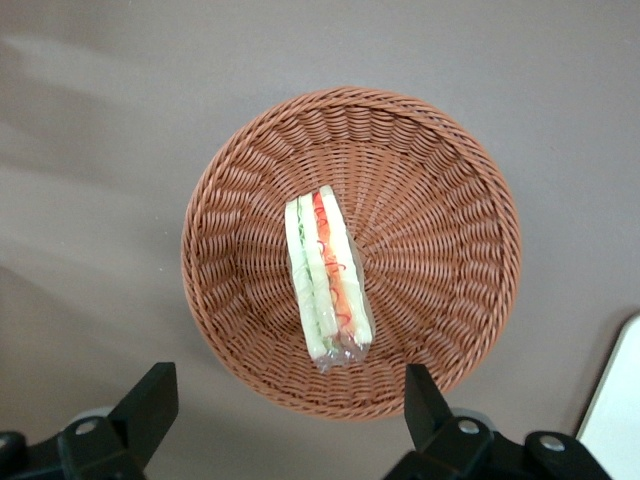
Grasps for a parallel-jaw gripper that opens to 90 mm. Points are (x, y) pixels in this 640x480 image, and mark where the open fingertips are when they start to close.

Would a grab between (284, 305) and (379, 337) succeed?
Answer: Yes

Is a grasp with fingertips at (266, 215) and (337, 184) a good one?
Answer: No

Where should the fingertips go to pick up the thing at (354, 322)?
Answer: [[289, 319], [376, 287]]

